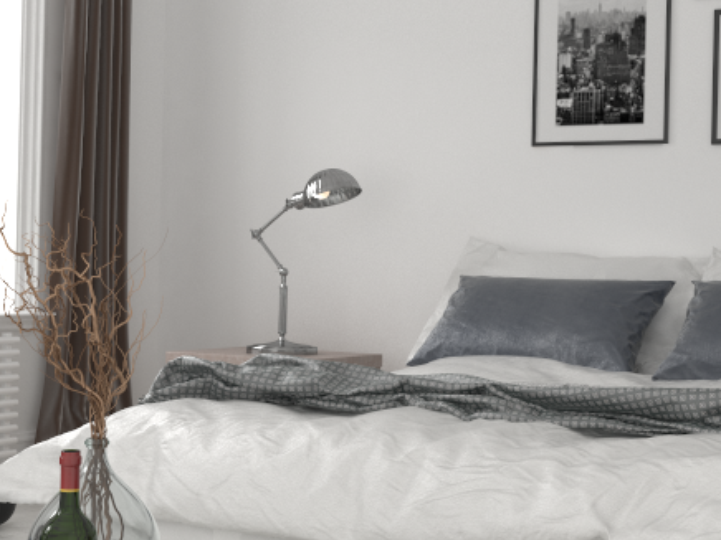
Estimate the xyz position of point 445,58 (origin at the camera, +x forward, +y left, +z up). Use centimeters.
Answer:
(578, -34, 84)

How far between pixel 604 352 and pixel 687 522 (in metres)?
1.86

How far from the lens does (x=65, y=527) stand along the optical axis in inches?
81.9

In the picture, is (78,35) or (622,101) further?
(78,35)

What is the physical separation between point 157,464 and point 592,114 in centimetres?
256

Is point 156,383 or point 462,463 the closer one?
point 462,463

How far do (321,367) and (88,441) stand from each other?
169 centimetres

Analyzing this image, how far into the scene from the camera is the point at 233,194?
632 centimetres

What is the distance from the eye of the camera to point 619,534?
2879 mm

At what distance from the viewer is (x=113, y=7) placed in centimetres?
604

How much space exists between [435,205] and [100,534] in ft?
11.9

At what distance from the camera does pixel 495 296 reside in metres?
5.04

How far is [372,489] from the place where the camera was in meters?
3.21

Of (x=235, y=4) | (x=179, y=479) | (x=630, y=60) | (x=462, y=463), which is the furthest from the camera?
(x=235, y=4)

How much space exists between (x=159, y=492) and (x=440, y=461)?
2.38ft

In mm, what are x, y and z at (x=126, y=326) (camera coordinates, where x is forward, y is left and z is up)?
(6182, 970, -234)

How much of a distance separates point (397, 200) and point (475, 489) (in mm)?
2914

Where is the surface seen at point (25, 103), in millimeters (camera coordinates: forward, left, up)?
(5846, 1310, 656)

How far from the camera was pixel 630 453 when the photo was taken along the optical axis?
121 inches

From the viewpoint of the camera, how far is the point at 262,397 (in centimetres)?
395

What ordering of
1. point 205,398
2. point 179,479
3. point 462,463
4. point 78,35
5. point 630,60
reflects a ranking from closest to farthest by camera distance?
point 462,463 → point 179,479 → point 205,398 → point 630,60 → point 78,35

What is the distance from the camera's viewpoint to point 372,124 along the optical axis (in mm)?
5955

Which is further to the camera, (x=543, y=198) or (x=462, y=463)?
(x=543, y=198)
